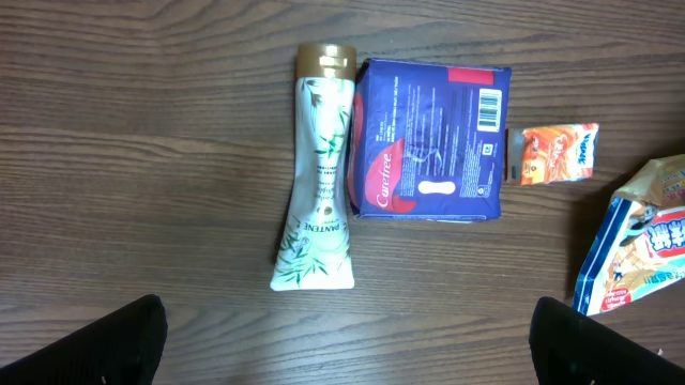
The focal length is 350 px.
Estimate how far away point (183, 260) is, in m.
0.321
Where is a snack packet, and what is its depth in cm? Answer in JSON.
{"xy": [550, 156], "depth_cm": 30.8}
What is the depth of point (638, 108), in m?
0.339
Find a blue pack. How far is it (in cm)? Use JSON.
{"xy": [426, 144], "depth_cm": 26.7}
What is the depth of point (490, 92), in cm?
26.7
